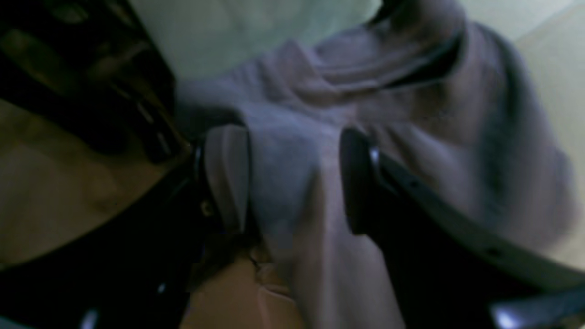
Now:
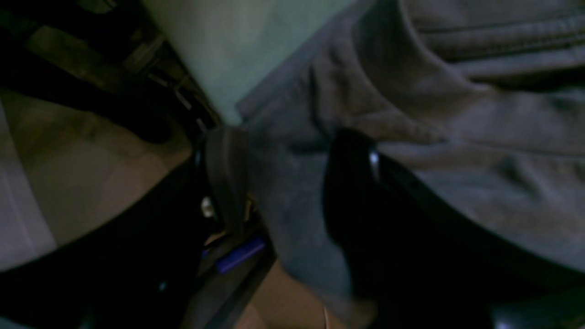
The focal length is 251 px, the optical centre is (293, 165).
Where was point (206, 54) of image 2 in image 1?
[200, 78]
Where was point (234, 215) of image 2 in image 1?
on the gripper
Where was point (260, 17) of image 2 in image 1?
[243, 59]
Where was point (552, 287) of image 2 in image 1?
on the gripper
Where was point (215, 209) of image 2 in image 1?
on the gripper
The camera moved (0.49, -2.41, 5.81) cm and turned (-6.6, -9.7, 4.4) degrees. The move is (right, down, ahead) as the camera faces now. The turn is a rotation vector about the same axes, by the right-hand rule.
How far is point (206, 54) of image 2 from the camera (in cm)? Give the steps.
Match in image 1: (200, 78)
Lens distortion: small
Without the rotation = (200, 78) rotated by (6.6, 9.7, -4.4) degrees = (236, 55)
Disparity in x = 236 − 206 = 30 px
Pixels from centre = 236 − 293 = -57 px
Depth = (focal length × move right − pixels from centre × move ahead) / disparity = (251 × 0.49 − (-57) × 5.81) / 30 = (122.99 − (-331.17)) / 30 = 454.16 / 30 = 15.1 cm
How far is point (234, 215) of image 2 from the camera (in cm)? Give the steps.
Match in image 1: it moves with the camera, so can't triangulate
Depth by eye ≈ 9.3 cm
